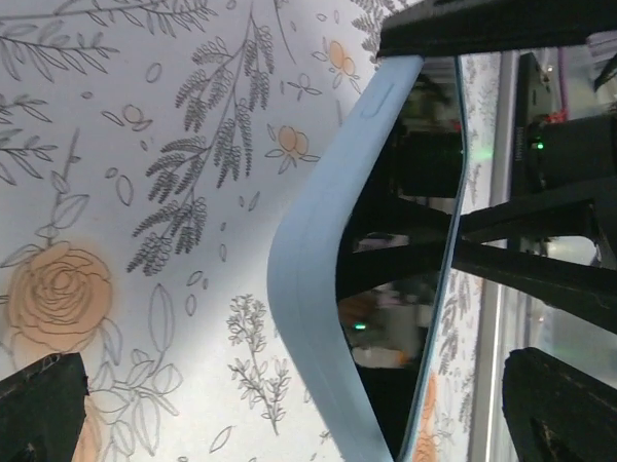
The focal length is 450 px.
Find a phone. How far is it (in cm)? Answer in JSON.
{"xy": [391, 166], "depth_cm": 10.5}
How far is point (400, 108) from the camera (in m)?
0.106
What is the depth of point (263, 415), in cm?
16.3
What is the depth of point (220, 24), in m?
0.162
